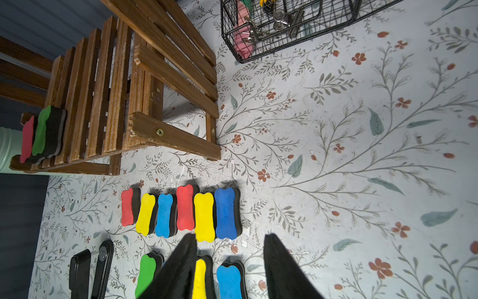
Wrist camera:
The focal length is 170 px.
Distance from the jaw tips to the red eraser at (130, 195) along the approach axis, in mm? 212
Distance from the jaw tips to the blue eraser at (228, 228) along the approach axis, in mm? 111
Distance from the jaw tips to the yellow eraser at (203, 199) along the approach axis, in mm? 152
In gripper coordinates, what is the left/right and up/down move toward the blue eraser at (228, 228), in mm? left 6; down 128
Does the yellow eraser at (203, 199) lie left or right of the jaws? left
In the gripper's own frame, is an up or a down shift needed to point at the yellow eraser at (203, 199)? down
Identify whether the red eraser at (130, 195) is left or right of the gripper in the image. left
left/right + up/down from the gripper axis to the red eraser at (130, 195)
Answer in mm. left 218; down 159
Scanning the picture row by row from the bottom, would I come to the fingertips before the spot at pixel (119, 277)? no
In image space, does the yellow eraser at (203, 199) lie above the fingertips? yes
